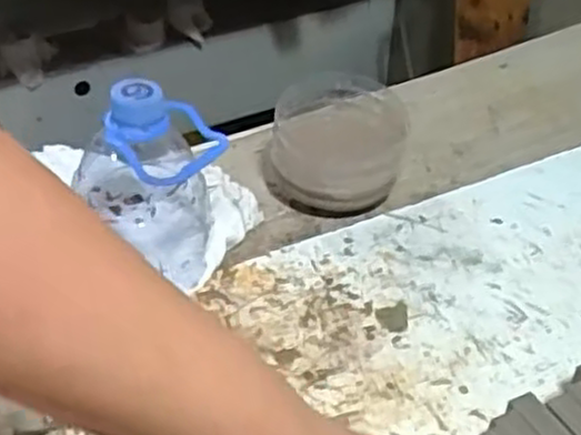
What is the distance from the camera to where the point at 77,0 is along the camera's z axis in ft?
4.98

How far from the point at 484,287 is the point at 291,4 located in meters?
1.22

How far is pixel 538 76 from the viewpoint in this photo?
79.3cm

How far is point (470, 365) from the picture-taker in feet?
1.64

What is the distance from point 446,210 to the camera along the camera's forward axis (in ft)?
2.03

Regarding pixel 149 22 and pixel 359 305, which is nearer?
pixel 359 305

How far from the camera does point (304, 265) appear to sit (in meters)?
0.57

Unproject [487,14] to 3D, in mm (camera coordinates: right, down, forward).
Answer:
(375, -387, 1562)

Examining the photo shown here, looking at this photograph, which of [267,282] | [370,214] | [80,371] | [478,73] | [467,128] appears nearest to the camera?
[80,371]

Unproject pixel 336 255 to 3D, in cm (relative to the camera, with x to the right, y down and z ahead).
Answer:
(3.2, 2.7, 57.4)

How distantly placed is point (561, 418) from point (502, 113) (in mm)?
388

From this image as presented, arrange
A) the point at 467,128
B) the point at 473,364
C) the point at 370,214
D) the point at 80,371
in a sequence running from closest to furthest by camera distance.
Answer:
the point at 80,371
the point at 473,364
the point at 370,214
the point at 467,128

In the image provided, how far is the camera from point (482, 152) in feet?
2.33

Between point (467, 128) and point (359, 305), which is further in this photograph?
point (467, 128)

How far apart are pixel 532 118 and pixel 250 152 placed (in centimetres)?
26.3

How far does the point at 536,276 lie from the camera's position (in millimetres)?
566

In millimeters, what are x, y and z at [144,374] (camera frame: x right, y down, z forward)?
(-38, 42, 217)

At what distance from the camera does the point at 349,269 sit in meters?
0.56

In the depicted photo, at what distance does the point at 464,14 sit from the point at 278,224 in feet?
3.48

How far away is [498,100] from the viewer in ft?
2.46

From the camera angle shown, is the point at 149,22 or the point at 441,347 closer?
the point at 441,347

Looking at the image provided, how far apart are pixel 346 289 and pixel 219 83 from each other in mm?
1197

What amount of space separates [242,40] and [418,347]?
1236mm
